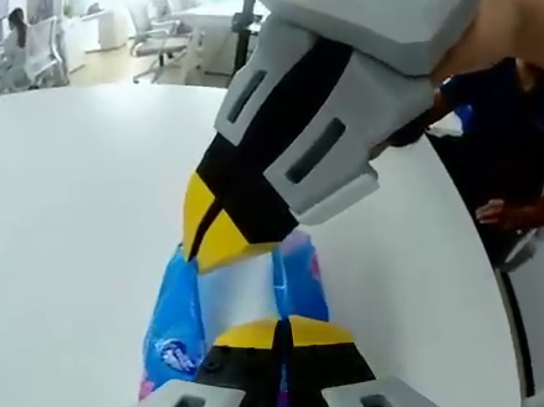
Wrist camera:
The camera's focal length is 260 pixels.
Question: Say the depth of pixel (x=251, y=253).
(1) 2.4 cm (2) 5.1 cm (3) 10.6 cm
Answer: 3

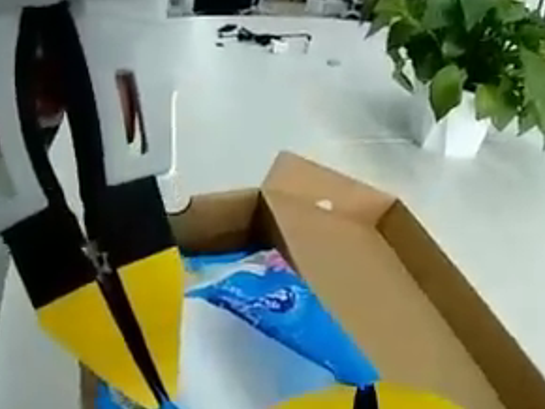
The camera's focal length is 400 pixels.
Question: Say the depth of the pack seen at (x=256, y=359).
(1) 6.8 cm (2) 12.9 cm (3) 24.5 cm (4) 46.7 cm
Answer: 2

